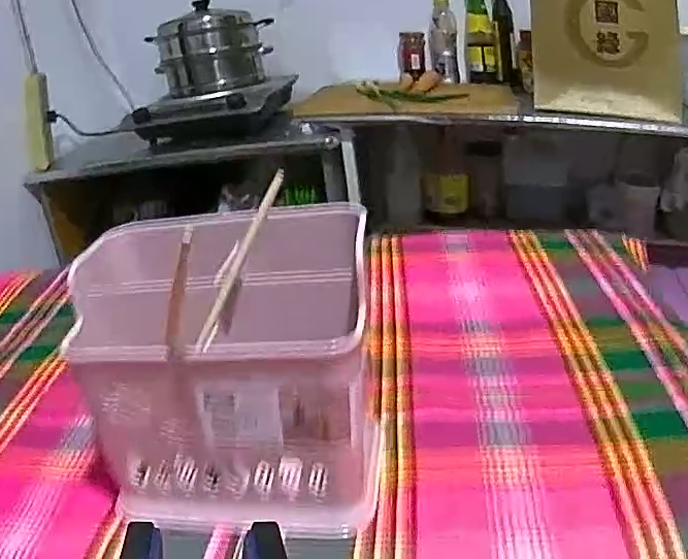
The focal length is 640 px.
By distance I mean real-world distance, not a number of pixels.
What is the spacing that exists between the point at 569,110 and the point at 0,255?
124.7 cm

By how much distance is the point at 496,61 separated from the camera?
1.472 metres

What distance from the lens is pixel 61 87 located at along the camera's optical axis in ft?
4.755

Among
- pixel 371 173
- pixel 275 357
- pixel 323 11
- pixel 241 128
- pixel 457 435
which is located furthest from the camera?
pixel 323 11

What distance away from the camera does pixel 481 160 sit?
4.996 ft

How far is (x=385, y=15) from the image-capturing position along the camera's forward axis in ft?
5.050

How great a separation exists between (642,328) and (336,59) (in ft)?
4.321

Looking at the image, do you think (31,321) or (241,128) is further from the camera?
(241,128)

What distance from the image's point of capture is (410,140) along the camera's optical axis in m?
1.524

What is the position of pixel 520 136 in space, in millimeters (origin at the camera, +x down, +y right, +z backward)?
(-352, 437, -1484)

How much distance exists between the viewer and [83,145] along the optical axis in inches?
59.06

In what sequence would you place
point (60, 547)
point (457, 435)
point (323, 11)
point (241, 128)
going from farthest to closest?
point (323, 11), point (241, 128), point (457, 435), point (60, 547)

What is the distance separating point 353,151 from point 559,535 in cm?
102.7

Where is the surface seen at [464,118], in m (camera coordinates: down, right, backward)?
(-0.300, 0.231, -1.142)

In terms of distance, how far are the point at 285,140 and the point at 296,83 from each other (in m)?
0.486

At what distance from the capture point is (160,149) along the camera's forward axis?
1321 mm

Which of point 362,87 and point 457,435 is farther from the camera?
point 362,87

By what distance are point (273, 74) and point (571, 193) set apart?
0.820 m

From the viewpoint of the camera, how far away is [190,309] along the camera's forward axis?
0.313 metres

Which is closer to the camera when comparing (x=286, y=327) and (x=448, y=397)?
(x=286, y=327)

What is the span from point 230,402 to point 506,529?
0.155 m

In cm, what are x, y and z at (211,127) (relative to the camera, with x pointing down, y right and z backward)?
(-32.3, -26.4, -128.9)

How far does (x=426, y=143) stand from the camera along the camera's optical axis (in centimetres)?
152.7
